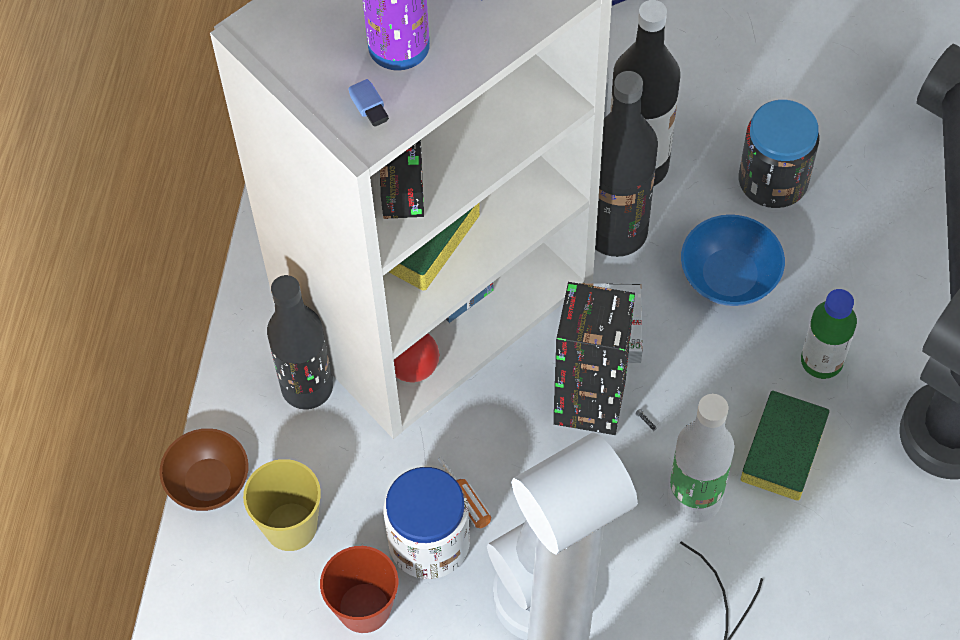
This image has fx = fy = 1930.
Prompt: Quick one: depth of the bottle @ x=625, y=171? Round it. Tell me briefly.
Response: Maybe 211 centimetres.

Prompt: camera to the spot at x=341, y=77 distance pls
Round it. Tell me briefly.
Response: Roughly 174 centimetres.

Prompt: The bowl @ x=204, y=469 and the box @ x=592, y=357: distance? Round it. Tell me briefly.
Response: Straight line: 47 centimetres.

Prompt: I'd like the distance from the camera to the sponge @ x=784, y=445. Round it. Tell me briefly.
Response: About 213 centimetres from the camera.

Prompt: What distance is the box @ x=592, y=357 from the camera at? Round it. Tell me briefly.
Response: 201 centimetres or so.

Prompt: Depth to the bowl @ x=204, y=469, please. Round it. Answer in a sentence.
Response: It's roughly 215 centimetres from the lens.

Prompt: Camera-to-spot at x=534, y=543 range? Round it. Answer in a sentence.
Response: It's about 183 centimetres away.

